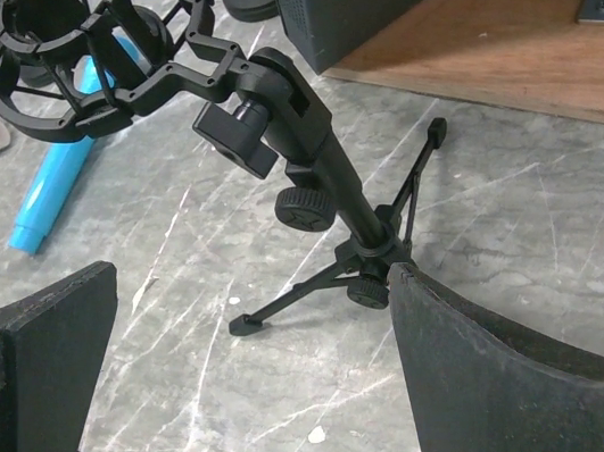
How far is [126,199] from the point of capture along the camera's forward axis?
0.435 meters

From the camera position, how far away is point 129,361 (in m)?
0.359

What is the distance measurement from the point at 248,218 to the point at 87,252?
160mm

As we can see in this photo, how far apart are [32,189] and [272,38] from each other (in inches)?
10.47

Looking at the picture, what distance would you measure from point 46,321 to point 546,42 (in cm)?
34.0

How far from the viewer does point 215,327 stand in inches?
13.51

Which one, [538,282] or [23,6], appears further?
[538,282]

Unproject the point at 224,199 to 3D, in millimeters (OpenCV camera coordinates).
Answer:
(-62, -21, 391)

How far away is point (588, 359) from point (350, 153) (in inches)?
11.50

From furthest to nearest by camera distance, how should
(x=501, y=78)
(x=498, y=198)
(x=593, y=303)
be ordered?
(x=501, y=78) → (x=498, y=198) → (x=593, y=303)

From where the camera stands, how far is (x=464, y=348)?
93 mm

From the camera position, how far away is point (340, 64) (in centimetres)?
38.5

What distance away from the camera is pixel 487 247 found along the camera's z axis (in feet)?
0.976

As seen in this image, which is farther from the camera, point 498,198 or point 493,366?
point 498,198

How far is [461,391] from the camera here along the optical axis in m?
0.095

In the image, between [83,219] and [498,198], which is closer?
[498,198]

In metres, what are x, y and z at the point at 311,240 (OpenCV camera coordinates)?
(0.006, 0.010, 0.345)

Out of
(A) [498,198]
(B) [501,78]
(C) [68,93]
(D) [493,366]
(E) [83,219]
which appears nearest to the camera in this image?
(D) [493,366]

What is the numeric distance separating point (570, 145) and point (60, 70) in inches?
11.12

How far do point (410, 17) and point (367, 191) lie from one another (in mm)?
146

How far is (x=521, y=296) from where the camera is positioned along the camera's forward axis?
0.279 m

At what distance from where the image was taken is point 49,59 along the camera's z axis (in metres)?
0.158

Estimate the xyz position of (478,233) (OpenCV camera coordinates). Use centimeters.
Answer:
(10.5, 0.4, 30.3)
